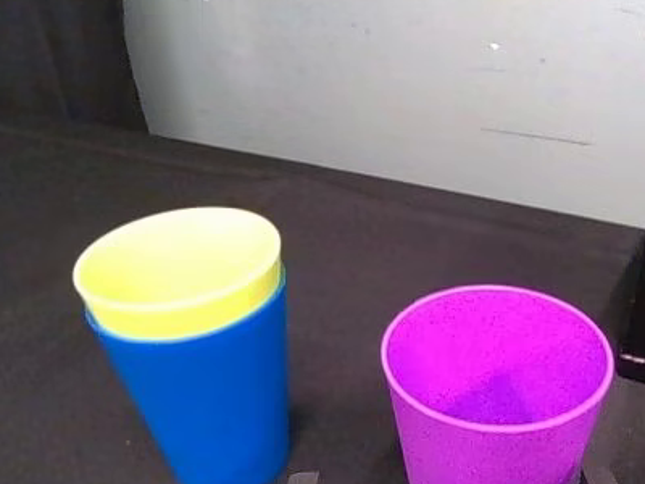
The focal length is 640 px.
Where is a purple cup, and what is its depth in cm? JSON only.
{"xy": [497, 370], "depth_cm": 21.6}
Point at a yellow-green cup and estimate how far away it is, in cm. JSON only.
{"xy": [174, 273], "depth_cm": 22.5}
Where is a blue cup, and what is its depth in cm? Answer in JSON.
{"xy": [207, 391], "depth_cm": 19.6}
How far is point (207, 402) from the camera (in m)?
0.199
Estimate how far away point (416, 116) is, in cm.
73.7
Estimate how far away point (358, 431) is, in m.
0.263
